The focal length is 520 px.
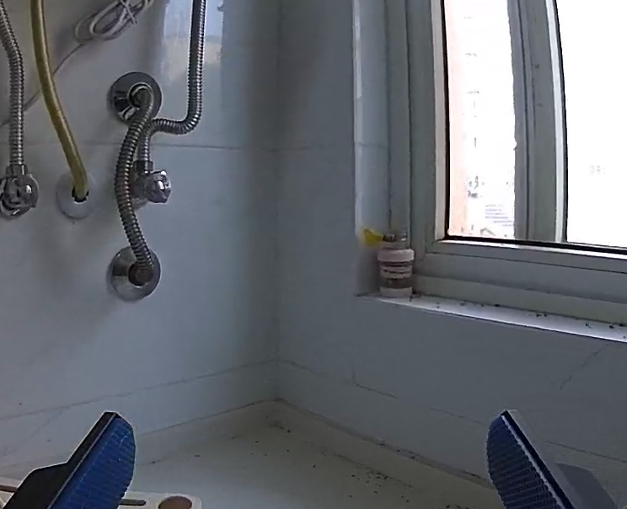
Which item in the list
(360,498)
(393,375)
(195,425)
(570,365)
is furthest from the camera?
(195,425)

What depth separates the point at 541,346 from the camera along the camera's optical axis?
1.502 ft

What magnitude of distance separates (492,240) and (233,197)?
0.335 m

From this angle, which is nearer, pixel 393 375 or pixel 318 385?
pixel 393 375

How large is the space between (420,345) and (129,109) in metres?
0.427

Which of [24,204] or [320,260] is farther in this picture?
[320,260]

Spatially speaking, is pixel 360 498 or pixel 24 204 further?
pixel 360 498

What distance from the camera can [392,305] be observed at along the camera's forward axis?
591 millimetres

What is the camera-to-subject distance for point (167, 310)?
2.055ft

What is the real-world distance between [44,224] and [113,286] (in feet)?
0.367

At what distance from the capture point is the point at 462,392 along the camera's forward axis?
52.6 cm

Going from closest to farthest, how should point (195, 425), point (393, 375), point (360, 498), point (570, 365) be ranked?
1. point (570, 365)
2. point (360, 498)
3. point (393, 375)
4. point (195, 425)

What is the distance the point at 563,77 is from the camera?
1.784 ft

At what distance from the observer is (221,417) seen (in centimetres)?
68.8

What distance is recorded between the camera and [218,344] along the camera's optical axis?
0.681 m

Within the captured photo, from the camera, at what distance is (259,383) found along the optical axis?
0.733m

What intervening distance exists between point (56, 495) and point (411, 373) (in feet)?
1.742

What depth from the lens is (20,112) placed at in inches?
17.96

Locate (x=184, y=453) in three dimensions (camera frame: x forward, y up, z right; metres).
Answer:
(0.641, -0.264, -0.172)

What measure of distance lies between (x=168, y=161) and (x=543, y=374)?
0.484 metres

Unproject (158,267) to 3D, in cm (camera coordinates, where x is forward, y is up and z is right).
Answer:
(60.9, -1.5, -18.7)

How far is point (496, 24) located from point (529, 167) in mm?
188

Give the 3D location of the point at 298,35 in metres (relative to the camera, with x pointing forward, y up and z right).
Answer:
(0.676, 0.304, -0.020)
